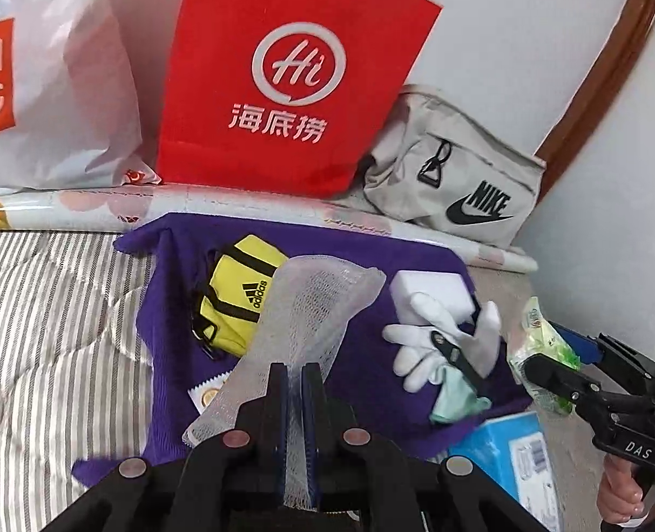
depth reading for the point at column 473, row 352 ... 12 inches.
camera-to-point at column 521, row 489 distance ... 7 inches.
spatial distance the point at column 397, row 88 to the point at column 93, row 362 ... 14 inches.
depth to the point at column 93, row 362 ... 7 inches.
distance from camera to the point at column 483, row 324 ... 13 inches.
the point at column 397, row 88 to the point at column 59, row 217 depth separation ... 4 inches.
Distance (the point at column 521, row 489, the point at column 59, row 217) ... 17 inches.
